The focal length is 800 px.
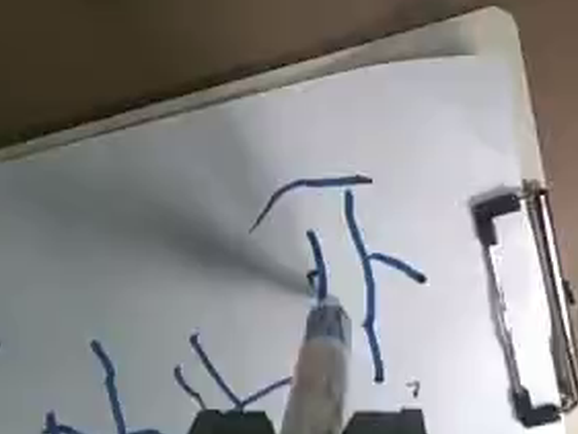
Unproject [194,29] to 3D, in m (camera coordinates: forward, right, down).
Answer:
(0.255, -0.030, -0.059)

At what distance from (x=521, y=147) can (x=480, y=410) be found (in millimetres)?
104

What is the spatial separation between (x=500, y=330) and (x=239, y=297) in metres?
0.098

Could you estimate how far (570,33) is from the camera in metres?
0.267

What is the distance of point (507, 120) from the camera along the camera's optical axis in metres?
0.270

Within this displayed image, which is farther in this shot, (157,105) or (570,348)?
(570,348)

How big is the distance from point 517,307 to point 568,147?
6.2 cm

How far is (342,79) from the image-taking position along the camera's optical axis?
0.261 metres

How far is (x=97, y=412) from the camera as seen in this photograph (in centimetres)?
28.8

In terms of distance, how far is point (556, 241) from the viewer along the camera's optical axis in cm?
29.0

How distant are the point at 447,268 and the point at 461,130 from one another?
5.1cm

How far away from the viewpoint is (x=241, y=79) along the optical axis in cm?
26.1

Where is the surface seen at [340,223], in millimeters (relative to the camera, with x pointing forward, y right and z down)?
(276, 18, 2)

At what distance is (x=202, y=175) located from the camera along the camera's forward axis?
0.267 meters

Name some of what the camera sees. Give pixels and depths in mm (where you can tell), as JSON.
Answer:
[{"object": "blue pen", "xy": [309, 404]}, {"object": "metal clip", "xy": [521, 303], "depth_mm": 291}]

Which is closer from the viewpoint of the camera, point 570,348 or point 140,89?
point 140,89

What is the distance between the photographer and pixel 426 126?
0.268m
